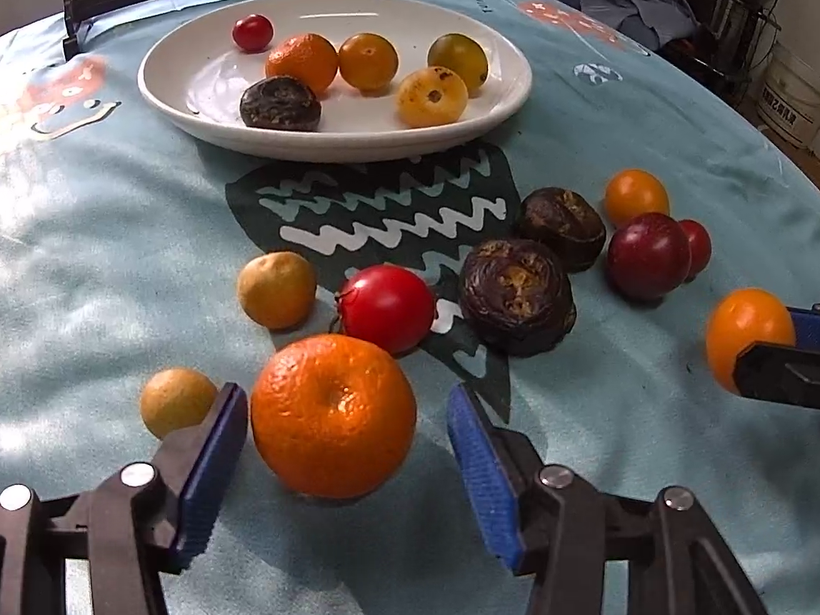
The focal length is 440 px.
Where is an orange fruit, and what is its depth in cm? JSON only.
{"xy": [331, 400], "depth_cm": 10.5}
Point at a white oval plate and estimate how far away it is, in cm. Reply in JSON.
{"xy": [193, 74], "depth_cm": 27.5}
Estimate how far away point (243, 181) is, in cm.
21.0
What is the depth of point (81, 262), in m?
0.18
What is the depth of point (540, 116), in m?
0.26
